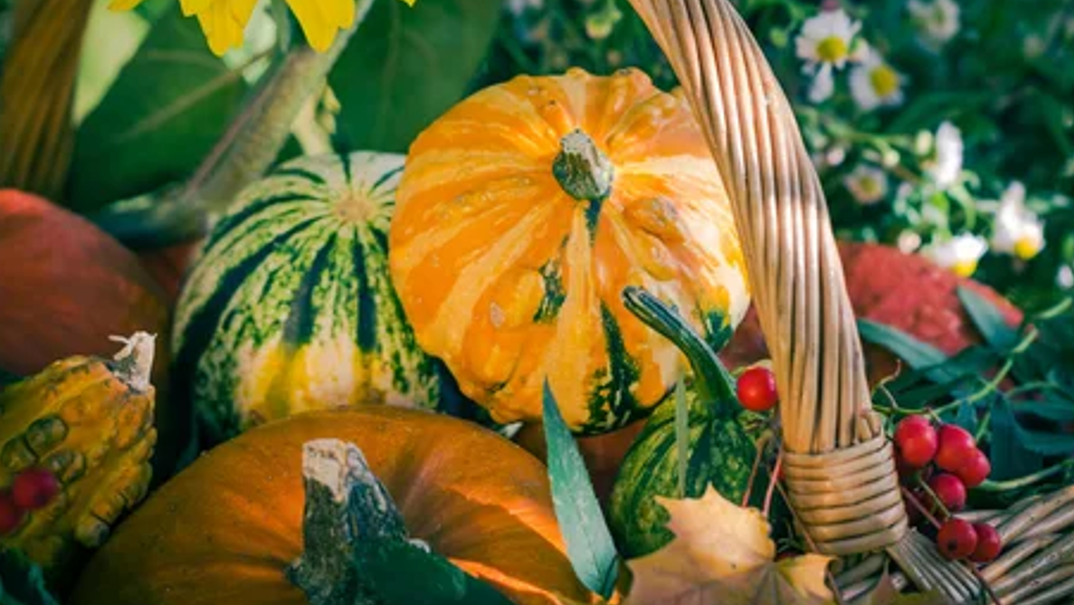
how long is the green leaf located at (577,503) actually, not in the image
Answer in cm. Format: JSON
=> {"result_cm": 6.8}
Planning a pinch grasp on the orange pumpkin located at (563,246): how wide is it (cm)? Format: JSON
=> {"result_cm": 12.7}
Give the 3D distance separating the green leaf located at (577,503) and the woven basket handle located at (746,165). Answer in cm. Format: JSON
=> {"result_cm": 11.8}
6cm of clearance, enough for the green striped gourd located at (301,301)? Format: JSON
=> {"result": false}
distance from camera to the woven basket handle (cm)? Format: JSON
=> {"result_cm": 63.1}
